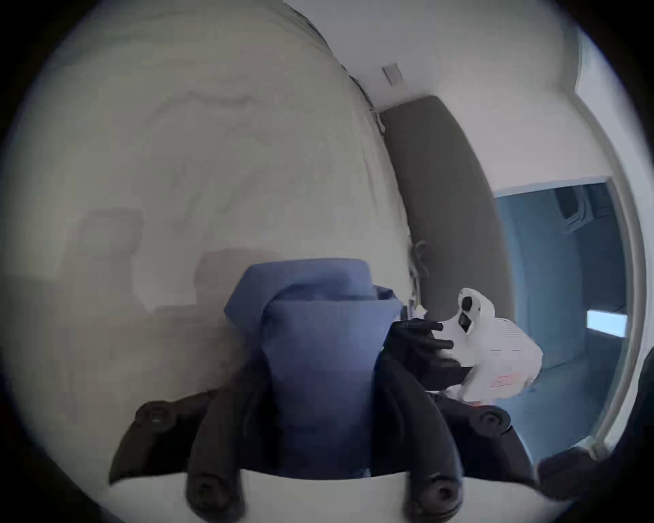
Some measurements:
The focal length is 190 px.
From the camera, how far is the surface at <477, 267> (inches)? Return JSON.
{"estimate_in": 28.2}
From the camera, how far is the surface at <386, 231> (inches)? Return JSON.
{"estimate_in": 20.4}
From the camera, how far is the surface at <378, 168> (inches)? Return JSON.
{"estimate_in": 24.8}
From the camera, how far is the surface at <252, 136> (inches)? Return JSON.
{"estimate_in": 5.3}
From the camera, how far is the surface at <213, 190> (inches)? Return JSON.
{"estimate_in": 4.0}
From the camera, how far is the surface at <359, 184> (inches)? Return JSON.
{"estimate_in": 14.7}
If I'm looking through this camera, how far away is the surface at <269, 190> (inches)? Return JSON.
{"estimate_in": 5.8}
